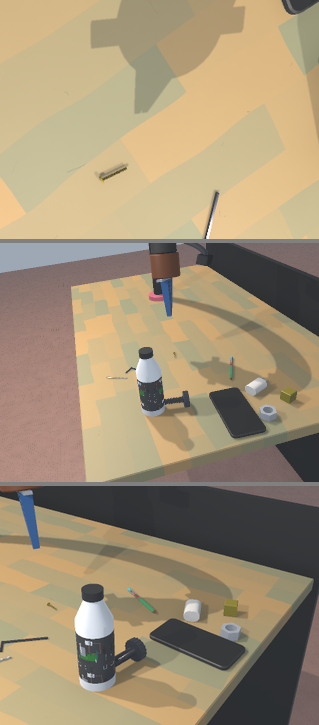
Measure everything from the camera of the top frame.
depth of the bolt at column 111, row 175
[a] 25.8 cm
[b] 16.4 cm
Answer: a
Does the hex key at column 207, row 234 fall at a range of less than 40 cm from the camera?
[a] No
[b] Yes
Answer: b
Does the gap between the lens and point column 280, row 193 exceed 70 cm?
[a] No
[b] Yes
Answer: a
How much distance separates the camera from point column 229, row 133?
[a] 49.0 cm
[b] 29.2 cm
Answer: b
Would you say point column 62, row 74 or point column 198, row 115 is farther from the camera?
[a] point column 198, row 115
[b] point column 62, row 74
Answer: a
